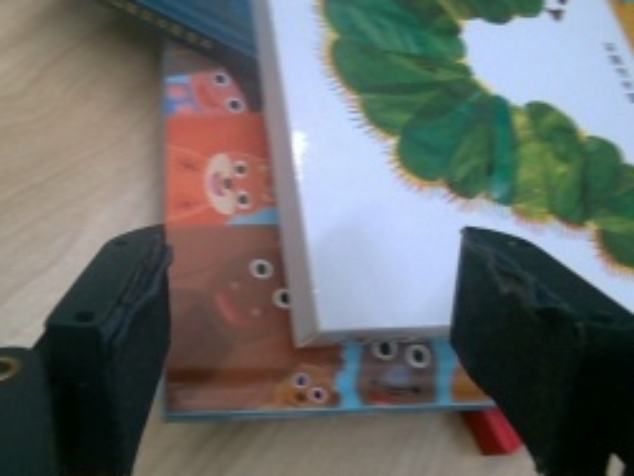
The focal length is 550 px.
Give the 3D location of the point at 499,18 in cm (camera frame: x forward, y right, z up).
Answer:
(18.2, 5.7, 6.9)

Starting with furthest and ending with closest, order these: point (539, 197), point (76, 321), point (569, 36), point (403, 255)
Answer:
point (569, 36)
point (539, 197)
point (403, 255)
point (76, 321)

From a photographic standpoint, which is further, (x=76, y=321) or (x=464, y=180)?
(x=464, y=180)

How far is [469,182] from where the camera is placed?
148 mm

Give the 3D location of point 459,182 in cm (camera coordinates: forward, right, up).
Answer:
(14.7, 3.6, 1.4)

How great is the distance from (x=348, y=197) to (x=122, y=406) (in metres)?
0.079

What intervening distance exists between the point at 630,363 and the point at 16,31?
18.9cm

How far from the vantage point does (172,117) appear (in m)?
0.153

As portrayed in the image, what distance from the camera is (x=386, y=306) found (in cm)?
12.7

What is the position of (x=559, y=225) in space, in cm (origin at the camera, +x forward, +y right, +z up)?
(15.1, 6.3, 0.3)

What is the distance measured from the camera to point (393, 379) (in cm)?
14.3

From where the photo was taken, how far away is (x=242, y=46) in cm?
16.3

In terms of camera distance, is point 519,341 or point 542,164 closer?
point 519,341

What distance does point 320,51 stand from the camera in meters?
0.152

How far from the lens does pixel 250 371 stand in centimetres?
13.1

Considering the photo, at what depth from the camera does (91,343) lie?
0.217 feet

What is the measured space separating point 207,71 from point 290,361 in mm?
90

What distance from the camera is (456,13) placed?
17.6 cm

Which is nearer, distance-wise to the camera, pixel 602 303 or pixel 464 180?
pixel 602 303

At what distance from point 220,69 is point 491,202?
88mm

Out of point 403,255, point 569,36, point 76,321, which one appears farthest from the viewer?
point 569,36

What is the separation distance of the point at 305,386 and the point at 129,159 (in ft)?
0.290

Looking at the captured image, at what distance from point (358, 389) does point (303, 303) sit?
0.028 metres
